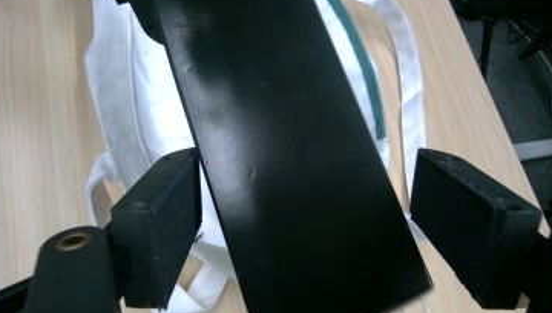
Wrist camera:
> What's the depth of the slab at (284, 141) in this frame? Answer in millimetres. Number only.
77
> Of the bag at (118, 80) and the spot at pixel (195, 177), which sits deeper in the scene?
bag at (118, 80)
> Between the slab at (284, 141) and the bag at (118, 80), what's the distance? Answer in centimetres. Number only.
22.4
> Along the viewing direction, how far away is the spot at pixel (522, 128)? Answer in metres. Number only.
1.373
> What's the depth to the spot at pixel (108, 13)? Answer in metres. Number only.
0.263
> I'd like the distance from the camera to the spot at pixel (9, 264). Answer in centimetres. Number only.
23.1
